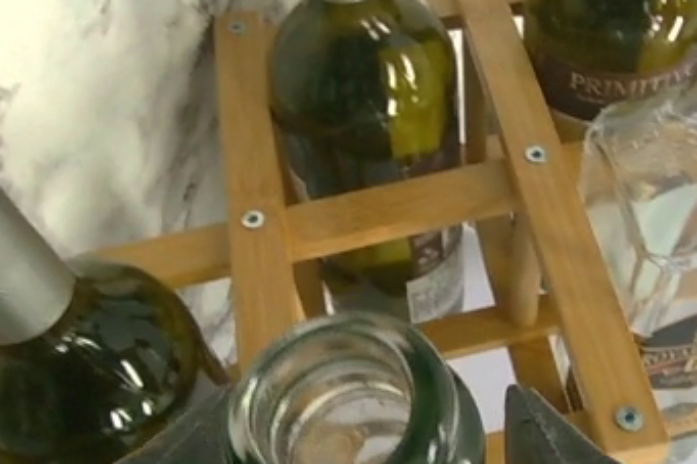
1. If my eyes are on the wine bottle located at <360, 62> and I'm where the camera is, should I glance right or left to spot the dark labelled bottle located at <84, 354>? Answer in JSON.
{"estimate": "left"}
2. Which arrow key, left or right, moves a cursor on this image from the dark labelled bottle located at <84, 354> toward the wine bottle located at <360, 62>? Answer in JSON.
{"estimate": "right"}
